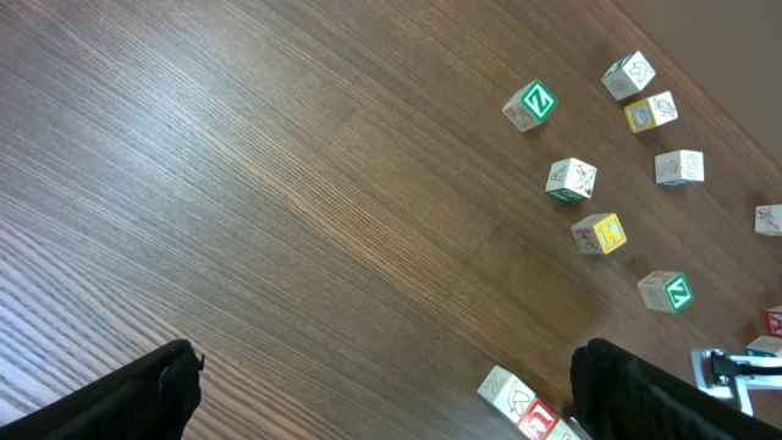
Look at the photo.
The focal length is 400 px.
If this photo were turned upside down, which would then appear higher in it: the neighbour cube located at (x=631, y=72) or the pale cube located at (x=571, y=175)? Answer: The pale cube
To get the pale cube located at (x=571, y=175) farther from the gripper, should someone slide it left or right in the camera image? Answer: Right
